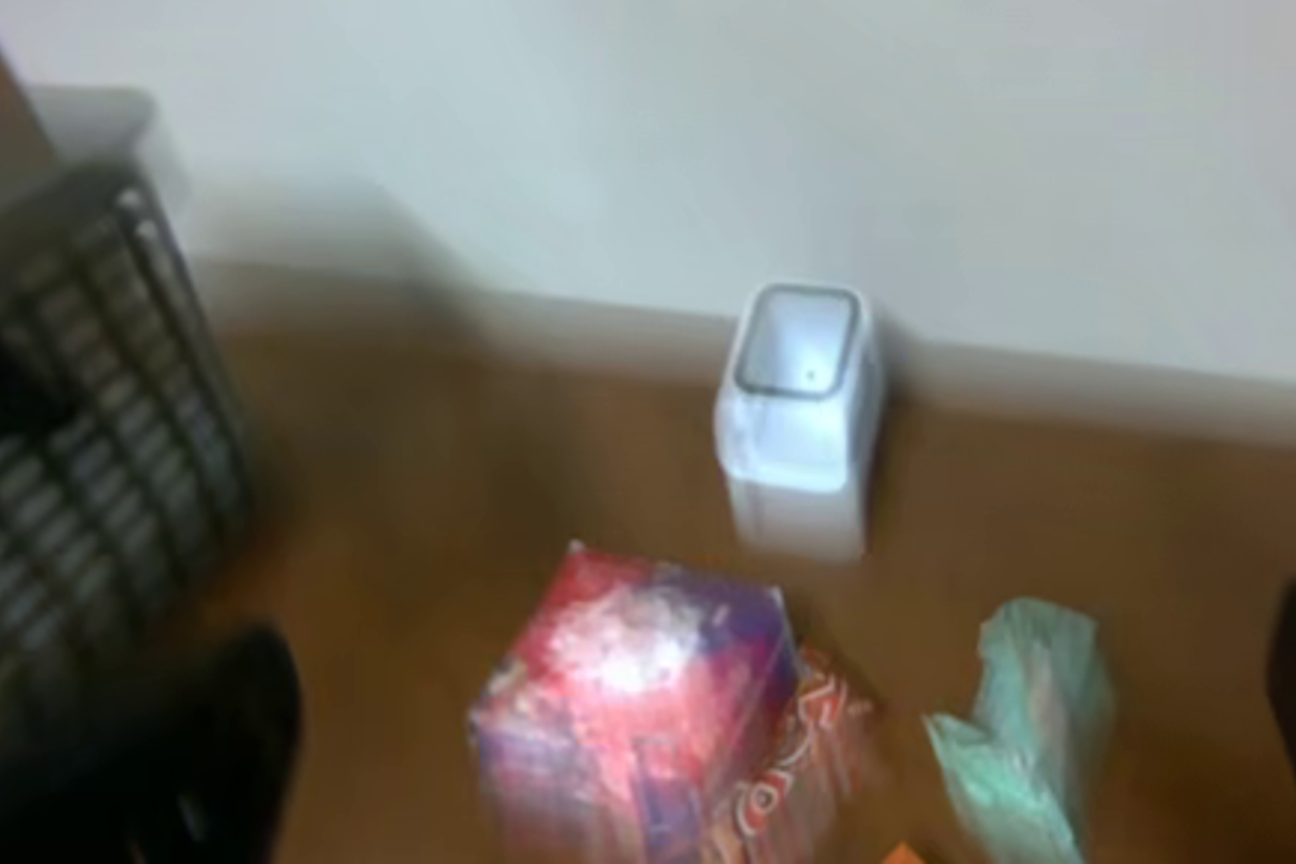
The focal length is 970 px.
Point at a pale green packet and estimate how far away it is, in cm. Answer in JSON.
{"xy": [1020, 755], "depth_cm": 44.4}
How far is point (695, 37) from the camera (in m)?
0.629
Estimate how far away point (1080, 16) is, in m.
0.538
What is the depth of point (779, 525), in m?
0.631
